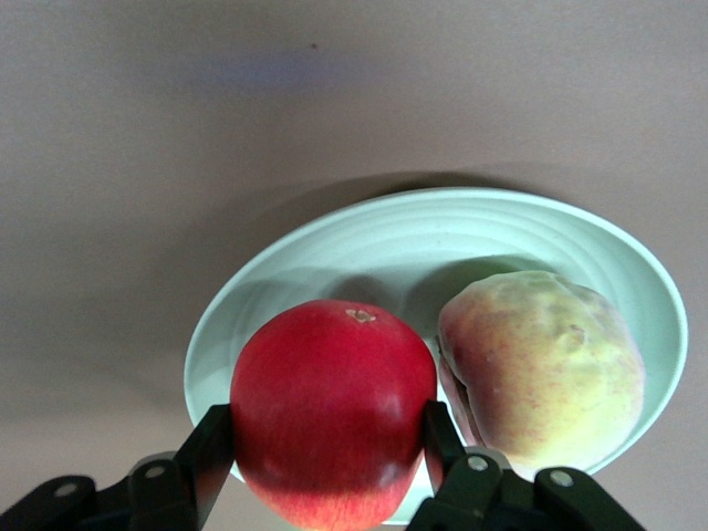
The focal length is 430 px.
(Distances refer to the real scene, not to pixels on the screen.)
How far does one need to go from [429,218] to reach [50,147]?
0.138 metres

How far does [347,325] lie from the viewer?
136mm

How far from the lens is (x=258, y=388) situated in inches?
4.98

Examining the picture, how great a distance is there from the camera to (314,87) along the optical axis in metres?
0.140

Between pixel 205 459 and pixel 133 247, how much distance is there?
94 mm

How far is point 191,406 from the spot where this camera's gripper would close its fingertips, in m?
0.071

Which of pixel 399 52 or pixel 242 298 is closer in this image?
pixel 399 52

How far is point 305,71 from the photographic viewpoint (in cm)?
13.7

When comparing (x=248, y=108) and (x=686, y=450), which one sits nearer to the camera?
(x=248, y=108)

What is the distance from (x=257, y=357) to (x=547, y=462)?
0.319 feet

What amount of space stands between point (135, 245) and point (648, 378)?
0.772 ft

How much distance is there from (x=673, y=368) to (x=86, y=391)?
28.3 centimetres

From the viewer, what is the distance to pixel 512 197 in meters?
0.136

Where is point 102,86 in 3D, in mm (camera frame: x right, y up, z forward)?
(-84, 59, 139)

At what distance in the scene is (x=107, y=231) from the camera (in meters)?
0.170

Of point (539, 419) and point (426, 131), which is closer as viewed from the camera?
point (539, 419)

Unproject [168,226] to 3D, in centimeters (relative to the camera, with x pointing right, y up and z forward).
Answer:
(-7.4, 1.6, 16.9)

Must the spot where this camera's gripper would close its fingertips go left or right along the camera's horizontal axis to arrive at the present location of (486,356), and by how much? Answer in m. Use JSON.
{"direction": "right", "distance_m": 0.053}

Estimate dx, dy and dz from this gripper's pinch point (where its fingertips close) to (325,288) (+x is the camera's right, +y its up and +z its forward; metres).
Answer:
(-0.002, 0.051, 0.016)

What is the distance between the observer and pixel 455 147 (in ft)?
0.499

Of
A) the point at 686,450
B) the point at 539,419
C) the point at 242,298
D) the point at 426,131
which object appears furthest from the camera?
the point at 686,450

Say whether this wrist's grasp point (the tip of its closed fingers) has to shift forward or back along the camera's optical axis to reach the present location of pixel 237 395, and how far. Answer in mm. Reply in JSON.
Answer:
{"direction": "back", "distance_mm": 30}

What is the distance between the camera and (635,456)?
260 mm

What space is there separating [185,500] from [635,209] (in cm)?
18.0

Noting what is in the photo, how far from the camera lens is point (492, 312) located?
0.143 meters

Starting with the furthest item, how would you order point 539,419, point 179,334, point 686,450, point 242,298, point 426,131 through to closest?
point 686,450 > point 179,334 > point 242,298 > point 426,131 > point 539,419

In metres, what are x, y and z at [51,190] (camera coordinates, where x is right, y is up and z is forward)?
(-0.115, 0.029, 0.160)
